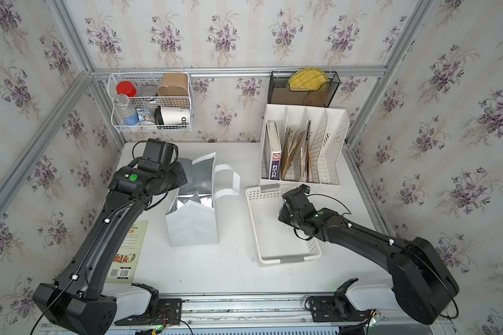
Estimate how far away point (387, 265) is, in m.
0.47
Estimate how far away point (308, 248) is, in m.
0.87
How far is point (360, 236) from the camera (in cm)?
52.5
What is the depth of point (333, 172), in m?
1.03
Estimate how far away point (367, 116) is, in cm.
112.1
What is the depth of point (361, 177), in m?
1.14
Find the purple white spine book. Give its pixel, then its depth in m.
(273, 135), 0.908 m
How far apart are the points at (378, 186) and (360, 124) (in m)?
0.31
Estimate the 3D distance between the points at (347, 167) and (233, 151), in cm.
56.1
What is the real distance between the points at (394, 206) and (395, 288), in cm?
64.2
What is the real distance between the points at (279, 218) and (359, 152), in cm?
68.1
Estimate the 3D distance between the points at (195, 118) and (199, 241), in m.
0.59
